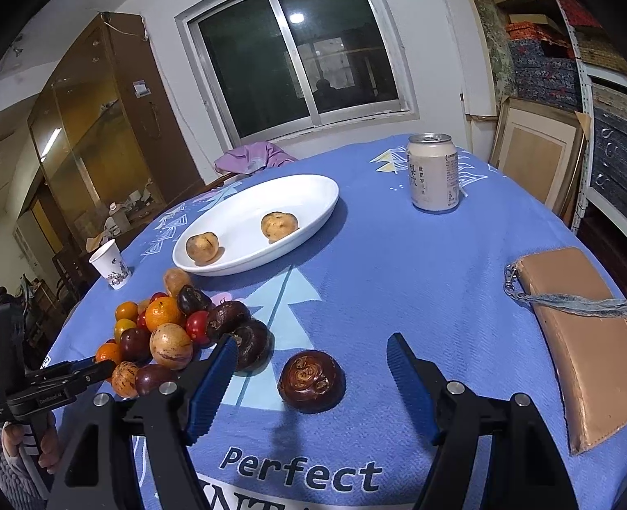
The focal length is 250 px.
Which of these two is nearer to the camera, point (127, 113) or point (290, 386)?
point (290, 386)

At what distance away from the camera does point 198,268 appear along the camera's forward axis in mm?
262

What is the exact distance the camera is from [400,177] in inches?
15.74

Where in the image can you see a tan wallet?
[578, 349]

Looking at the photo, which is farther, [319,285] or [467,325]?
[319,285]

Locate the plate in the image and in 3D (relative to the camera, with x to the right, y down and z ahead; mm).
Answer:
[312, 193], at (-2, -98, 397)

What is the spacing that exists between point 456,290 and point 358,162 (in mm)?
401

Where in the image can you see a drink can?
[433, 173]

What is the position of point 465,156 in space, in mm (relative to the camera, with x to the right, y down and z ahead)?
(284, -190, 389)

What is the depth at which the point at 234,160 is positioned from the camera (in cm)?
118.9

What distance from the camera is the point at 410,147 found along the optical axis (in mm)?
264

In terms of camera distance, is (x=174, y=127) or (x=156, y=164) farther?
(x=174, y=127)

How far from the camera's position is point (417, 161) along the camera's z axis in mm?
261

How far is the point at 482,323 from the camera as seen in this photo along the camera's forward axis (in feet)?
0.491

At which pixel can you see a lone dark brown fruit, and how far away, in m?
[312, 381], 0.139 m

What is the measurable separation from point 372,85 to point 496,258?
144.5 cm

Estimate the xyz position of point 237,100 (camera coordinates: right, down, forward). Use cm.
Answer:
(-48.6, -100.5, 136.2)

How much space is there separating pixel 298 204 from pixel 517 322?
1.116ft

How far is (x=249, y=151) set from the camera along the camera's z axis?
1163 mm

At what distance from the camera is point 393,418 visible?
0.121 meters

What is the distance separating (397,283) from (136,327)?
0.910 ft
